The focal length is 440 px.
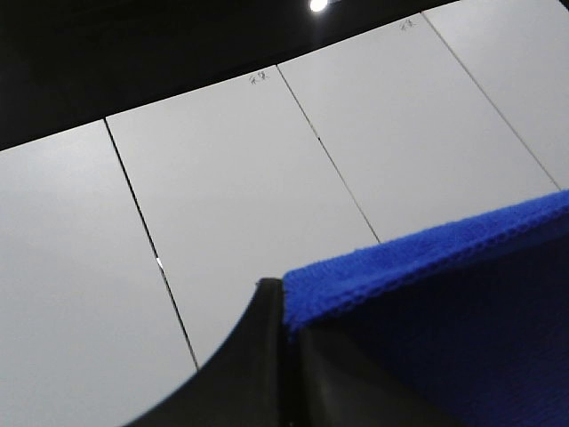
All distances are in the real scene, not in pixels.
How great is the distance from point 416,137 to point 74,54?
1.22m

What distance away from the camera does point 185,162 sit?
902 millimetres

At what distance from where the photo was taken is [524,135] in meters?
1.02

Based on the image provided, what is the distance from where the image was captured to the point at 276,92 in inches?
39.55

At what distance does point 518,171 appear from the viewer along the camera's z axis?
0.97m

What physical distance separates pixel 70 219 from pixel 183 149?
25.2 centimetres

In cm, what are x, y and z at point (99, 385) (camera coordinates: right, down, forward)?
(-29.5, 30.8, 71.3)

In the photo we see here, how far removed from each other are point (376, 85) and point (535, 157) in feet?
1.27

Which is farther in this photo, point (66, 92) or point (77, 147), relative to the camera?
point (66, 92)

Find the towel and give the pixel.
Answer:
[444,293]

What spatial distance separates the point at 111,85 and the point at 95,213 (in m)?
0.80

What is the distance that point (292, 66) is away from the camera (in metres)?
1.05

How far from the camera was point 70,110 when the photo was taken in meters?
1.45

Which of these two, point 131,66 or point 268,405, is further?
point 131,66

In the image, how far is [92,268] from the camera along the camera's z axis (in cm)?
79.7

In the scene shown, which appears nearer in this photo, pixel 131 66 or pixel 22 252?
pixel 22 252

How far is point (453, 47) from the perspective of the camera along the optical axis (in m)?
1.12

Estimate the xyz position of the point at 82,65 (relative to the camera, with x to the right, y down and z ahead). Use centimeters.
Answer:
(-68.9, -44.2, 152.2)
